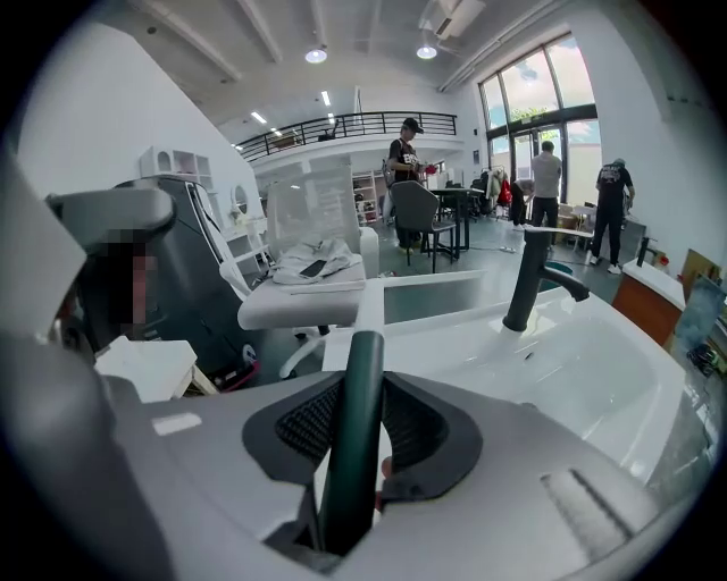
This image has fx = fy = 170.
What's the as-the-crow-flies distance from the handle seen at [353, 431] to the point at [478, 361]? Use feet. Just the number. 0.8
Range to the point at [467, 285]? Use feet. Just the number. 4.2
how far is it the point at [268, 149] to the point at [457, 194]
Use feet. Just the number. 18.9
